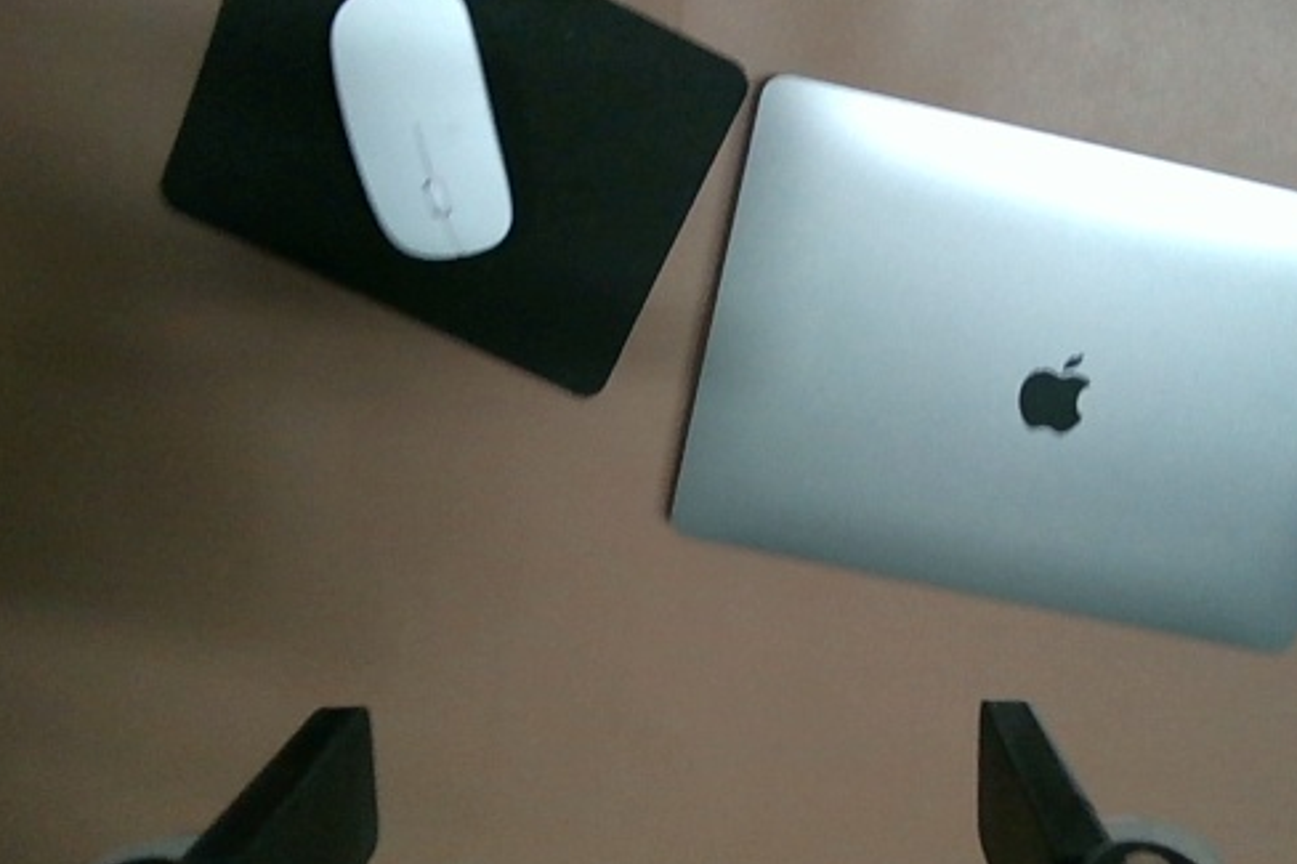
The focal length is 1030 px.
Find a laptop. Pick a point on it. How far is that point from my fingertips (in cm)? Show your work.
Where the fingertips would meet: pixel (682, 724), depth: about 16.4 cm
Laptop: pixel (1024, 365), depth: about 45.0 cm
Forward = object depth - fingertip depth = 45.0 - 16.4 = 28.6 cm
Right of the fingertips: about 13.1 cm
Down from the fingertips: about -4.9 cm
Total distance = sqrt(forward^2 + right^2 + down^2) = sqrt(28.6^2 + 13.1^2 + (-4.9)^2) = 31.8 cm
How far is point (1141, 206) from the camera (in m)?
0.430
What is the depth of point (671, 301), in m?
0.452
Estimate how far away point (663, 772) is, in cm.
52.1
